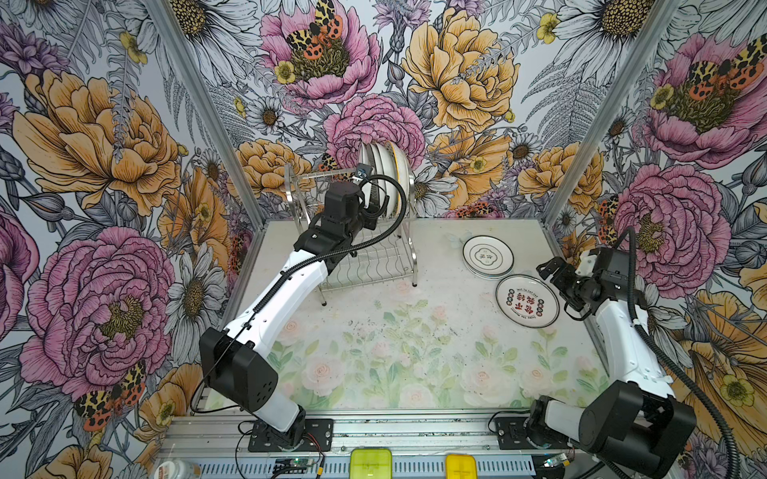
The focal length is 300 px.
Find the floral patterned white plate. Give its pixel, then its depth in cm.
(522, 297), 100.8 cm
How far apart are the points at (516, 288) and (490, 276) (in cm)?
9.2
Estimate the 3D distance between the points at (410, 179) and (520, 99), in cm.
45.1
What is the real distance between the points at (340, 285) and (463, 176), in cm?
60.2
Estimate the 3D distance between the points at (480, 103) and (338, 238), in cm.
66.9
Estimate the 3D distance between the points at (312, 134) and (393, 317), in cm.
65.0
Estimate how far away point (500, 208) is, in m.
1.25
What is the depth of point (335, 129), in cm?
98.4
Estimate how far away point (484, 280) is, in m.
1.04
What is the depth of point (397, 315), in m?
0.97
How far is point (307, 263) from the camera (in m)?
0.52
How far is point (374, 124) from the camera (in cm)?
97.2
